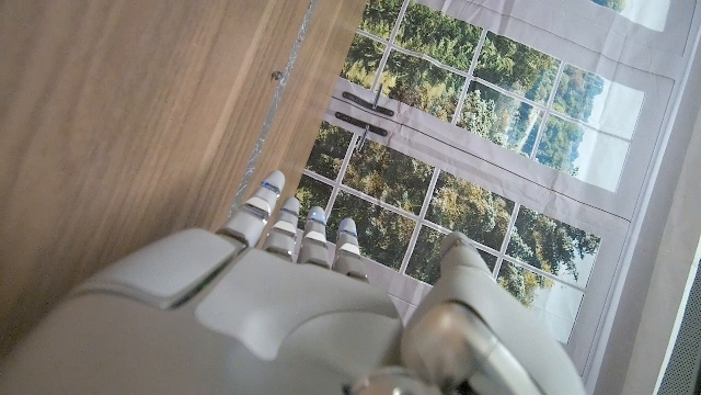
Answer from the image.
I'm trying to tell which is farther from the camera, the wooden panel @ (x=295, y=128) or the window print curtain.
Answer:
The window print curtain.
